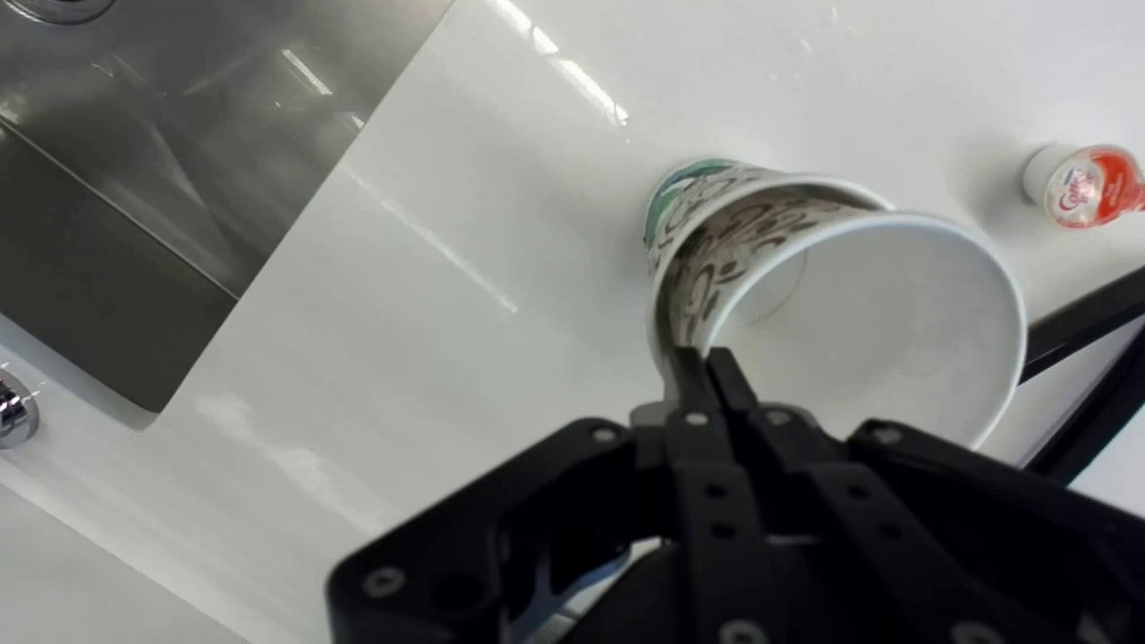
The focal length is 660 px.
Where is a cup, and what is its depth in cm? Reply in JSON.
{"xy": [877, 323], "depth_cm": 22.4}
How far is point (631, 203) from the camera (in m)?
0.312
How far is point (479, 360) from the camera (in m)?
0.349
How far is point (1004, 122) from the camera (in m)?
0.285
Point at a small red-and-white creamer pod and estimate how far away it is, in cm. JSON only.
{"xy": [1082, 185], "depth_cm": 26.5}
